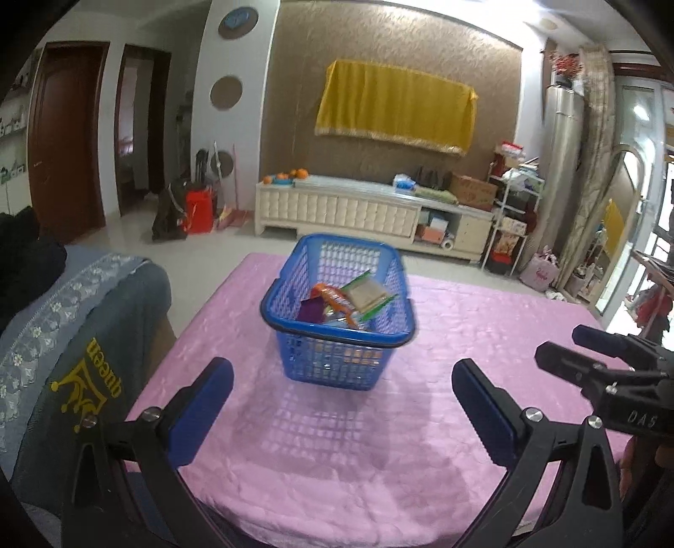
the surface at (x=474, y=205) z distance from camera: 1.59 meters
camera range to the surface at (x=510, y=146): 1.44 meters
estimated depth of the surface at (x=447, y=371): 0.41 meters
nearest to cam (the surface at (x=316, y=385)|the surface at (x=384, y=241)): the surface at (x=316, y=385)
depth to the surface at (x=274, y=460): 0.24 meters
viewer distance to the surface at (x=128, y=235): 1.63 meters
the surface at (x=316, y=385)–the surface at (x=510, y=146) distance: 2.08 meters
